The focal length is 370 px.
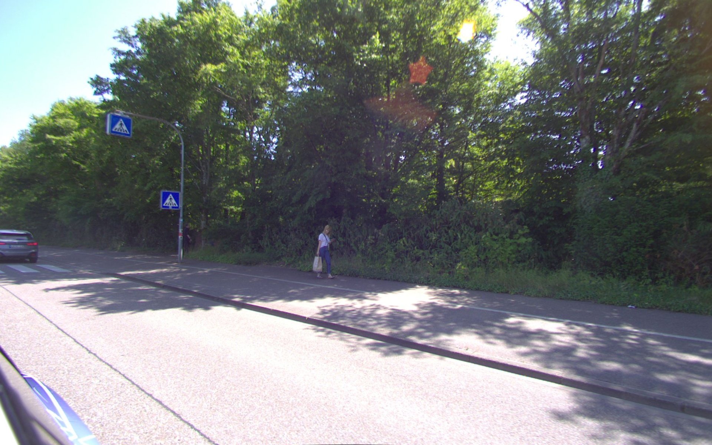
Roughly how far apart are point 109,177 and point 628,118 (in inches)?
1206

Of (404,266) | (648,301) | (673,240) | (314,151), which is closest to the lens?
(648,301)

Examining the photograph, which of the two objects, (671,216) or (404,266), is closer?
(671,216)

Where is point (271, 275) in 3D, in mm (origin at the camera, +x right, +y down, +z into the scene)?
(-2671, 1793, 12534)

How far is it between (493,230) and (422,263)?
209 centimetres

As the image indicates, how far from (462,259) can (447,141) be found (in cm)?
431

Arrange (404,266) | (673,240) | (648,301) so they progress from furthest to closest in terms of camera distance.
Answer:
(404,266) > (673,240) > (648,301)

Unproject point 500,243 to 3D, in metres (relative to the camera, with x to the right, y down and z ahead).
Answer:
(3.94, 0.57, 9.72)

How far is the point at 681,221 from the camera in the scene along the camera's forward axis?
24.1 ft

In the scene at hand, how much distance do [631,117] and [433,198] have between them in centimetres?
614

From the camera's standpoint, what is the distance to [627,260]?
797 cm

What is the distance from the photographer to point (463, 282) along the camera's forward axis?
367 inches

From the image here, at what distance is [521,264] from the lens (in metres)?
9.88

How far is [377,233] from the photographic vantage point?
12481 mm

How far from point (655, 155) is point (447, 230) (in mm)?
5192

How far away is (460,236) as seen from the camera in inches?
441

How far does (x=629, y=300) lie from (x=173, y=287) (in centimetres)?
1067

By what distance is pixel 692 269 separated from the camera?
737 cm

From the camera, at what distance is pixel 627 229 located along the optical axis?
8007 millimetres

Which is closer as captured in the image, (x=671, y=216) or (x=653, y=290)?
(x=653, y=290)

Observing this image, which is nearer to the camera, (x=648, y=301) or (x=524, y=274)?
(x=648, y=301)

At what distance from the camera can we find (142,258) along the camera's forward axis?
21872 mm

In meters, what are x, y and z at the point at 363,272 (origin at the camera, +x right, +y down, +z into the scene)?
(0.40, 1.53, 11.48)
